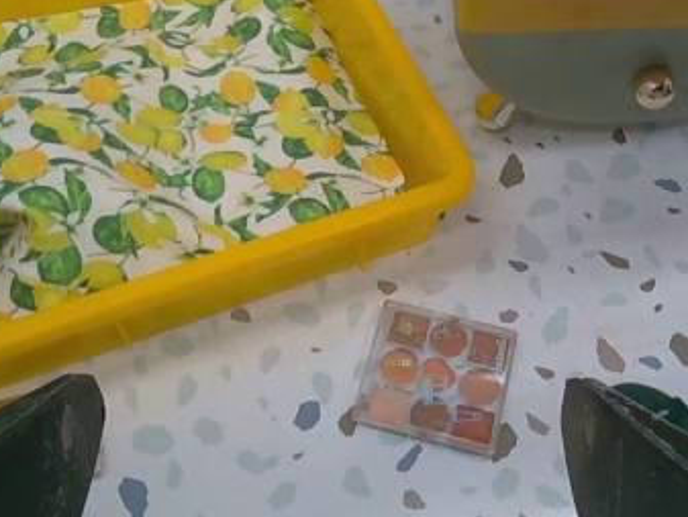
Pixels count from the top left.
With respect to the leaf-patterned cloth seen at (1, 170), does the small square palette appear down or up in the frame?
down
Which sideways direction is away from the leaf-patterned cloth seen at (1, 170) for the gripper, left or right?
right
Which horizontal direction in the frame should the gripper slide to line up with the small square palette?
right
